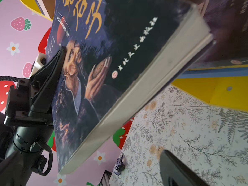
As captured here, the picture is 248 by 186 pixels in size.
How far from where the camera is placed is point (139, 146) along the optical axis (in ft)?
1.849

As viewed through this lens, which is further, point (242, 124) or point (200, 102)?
point (200, 102)

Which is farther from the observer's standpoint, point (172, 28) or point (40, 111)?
point (40, 111)

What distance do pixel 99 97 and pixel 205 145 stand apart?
32.6 cm

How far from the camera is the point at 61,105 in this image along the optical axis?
0.144 m

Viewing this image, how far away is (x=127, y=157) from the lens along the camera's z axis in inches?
23.76

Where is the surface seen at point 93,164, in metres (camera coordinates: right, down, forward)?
(-0.155, 0.324, 0.707)

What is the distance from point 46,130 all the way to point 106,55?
0.511 ft

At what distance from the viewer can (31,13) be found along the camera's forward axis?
1.914 ft

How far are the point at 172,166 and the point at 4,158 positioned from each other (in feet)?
0.847

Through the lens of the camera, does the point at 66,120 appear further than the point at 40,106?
No

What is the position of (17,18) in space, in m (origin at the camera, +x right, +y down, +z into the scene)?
(-0.517, -0.341, 0.563)

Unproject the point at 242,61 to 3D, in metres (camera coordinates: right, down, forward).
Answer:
(0.101, -0.027, 0.152)

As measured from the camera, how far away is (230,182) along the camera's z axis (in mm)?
291

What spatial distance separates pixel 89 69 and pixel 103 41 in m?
0.024

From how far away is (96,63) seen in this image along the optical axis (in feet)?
0.354

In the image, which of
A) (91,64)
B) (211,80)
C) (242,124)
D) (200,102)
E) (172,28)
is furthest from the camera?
(200,102)

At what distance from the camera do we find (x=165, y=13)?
7.0 cm

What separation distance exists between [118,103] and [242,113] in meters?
0.314

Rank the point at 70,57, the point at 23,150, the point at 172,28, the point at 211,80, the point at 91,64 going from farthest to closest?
the point at 211,80 > the point at 23,150 > the point at 70,57 > the point at 91,64 > the point at 172,28

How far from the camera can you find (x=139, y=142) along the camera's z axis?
1.875 ft

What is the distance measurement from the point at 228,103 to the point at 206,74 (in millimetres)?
151

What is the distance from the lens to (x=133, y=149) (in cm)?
58.8
